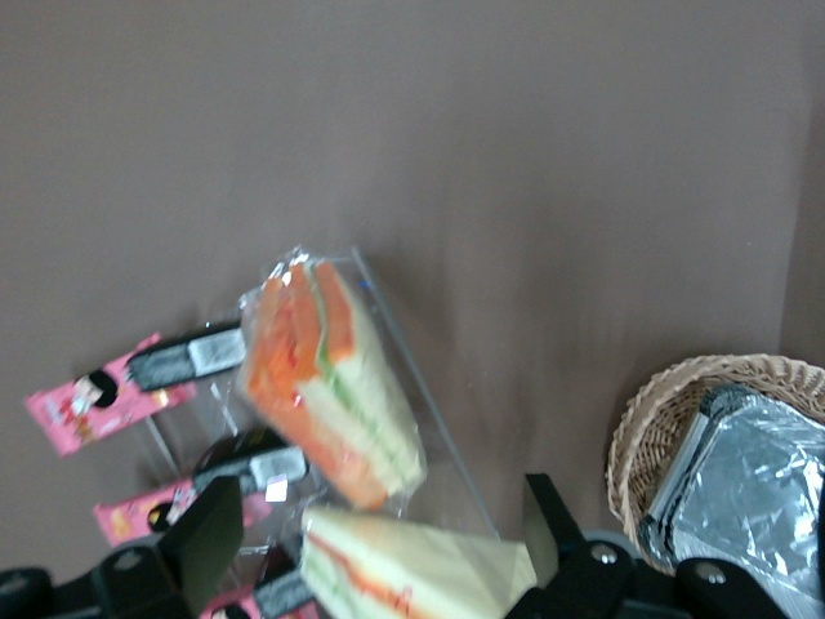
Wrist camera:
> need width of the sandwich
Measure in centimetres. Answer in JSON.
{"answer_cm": 5.7}
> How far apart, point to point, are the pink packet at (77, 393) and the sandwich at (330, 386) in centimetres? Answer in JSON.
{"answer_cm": 28.2}
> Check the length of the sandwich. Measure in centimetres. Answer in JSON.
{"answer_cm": 15.0}
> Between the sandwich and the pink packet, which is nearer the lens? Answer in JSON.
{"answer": "sandwich"}
